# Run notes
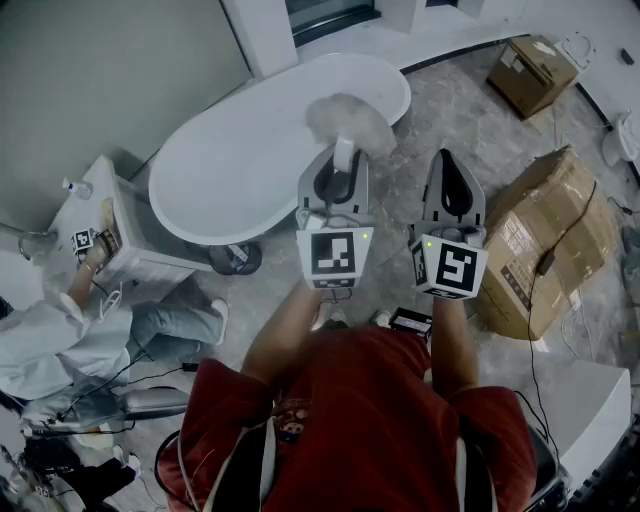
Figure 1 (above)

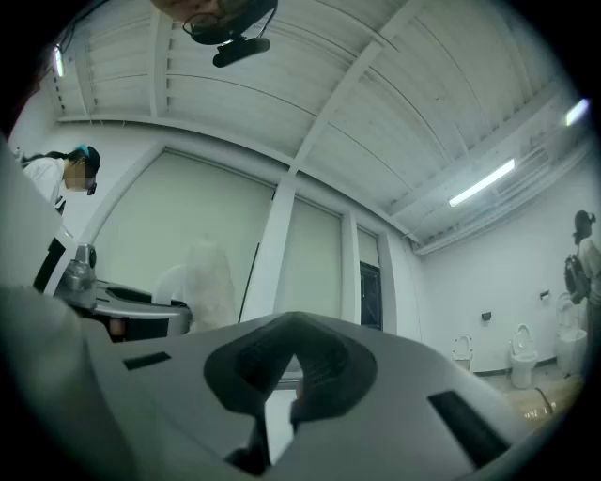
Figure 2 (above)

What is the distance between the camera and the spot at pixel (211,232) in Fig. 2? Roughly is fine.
Around 1.2 m.

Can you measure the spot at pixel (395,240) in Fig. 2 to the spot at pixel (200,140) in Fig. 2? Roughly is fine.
Around 3.2 m.

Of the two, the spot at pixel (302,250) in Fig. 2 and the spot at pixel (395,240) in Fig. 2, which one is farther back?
The spot at pixel (395,240) in Fig. 2.

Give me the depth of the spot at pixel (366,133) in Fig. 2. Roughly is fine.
Around 1.2 m.

